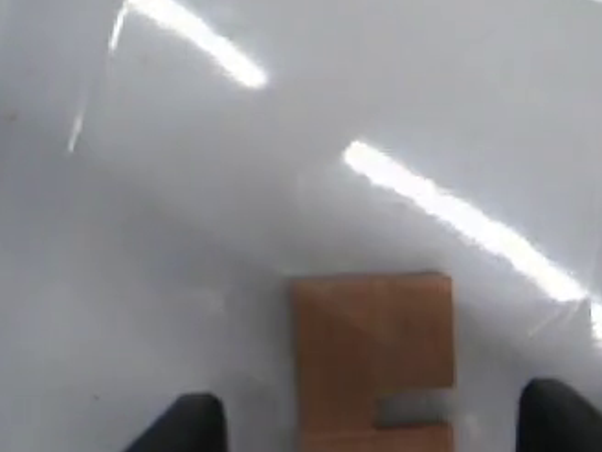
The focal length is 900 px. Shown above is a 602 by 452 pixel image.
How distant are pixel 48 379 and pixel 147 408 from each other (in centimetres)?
1.6

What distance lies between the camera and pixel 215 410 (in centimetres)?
11.3

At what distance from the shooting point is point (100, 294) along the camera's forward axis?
0.470 feet

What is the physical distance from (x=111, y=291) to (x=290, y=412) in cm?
3.5

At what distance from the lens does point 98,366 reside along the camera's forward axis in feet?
0.474

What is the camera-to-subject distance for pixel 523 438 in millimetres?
114

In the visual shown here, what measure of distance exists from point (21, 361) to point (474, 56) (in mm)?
86

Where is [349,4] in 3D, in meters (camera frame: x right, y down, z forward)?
(0.008, -0.035, 0.142)

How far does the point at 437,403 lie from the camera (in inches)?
5.85

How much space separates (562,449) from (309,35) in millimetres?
75

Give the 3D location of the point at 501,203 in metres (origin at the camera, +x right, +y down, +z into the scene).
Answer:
(0.033, -0.004, 0.146)

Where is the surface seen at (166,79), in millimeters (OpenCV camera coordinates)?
(-21, -22, 141)

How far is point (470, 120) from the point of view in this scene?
145 mm

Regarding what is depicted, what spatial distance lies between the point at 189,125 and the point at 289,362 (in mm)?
41

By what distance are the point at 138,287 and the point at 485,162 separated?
0.059m

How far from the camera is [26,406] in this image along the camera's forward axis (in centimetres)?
14.4

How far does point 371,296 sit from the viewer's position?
14.3cm

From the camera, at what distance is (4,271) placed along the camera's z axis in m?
0.142
